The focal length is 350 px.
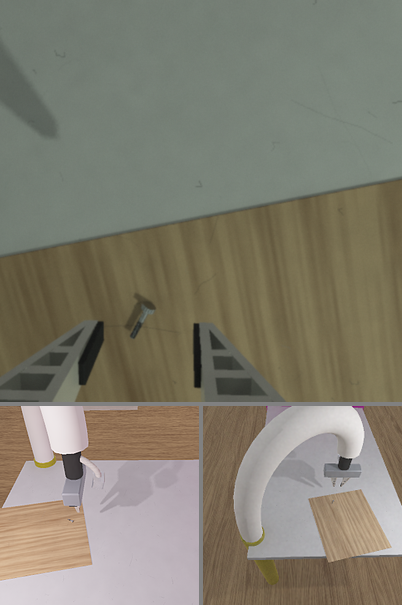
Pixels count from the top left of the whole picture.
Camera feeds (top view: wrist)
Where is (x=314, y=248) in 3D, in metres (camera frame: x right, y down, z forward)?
(0.054, 0.023, 0.171)

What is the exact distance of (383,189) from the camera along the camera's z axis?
6.60 inches

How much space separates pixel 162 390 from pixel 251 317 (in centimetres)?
6.1

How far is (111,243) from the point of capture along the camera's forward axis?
16.7cm

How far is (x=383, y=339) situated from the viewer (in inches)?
7.13

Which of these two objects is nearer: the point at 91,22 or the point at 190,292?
the point at 91,22

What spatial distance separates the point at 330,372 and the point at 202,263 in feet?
0.29

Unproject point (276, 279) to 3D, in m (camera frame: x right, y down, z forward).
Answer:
(0.036, 0.038, 0.173)

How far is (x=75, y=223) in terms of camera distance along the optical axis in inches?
6.54

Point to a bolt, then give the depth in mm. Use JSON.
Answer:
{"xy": [146, 310], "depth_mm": 166}

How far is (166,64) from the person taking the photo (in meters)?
0.15

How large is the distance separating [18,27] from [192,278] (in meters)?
0.14

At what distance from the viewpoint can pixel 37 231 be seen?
0.17 meters

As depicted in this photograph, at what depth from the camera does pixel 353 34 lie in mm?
156

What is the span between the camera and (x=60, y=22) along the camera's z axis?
0.15 m

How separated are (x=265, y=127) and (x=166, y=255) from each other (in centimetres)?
7.6
